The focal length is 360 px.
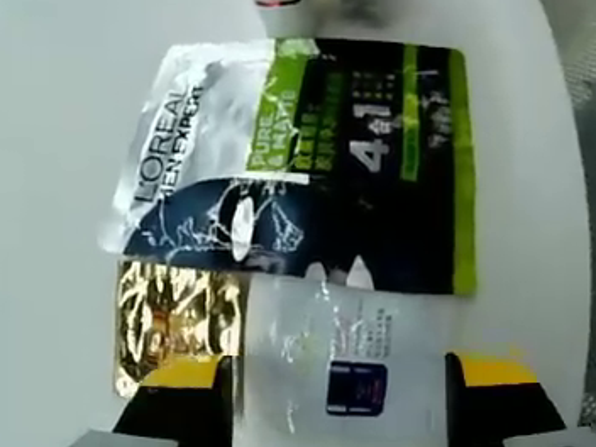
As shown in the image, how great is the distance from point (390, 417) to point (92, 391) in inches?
5.38

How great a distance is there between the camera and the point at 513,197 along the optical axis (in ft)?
0.432

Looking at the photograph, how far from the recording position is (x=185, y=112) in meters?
0.165

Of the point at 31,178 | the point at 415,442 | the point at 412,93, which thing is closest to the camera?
the point at 415,442

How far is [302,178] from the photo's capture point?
145 millimetres

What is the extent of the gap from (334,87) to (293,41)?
0.122 ft

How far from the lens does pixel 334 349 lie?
5.11 inches

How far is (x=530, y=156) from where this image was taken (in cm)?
13.4

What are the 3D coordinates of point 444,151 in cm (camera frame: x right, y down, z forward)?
(6.1, -3.0, 13.9)

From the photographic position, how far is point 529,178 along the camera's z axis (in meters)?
0.132

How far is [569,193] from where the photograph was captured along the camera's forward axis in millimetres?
127

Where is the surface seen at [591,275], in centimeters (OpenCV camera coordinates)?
(14.0, 2.8, 12.9)

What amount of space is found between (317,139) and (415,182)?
44 mm

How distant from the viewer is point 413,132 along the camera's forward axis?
0.469ft

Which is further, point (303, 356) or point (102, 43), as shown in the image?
point (102, 43)

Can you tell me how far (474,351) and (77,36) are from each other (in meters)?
0.317

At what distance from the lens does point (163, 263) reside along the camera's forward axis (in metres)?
0.147

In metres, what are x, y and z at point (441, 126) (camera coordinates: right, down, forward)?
(0.062, -0.042, 0.142)

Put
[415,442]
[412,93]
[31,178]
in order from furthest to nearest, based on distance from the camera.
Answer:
[31,178] > [412,93] > [415,442]

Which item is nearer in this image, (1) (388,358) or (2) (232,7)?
(1) (388,358)

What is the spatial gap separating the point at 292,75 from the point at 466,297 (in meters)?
0.124

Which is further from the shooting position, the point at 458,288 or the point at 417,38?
the point at 417,38

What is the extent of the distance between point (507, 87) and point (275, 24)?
0.118 metres
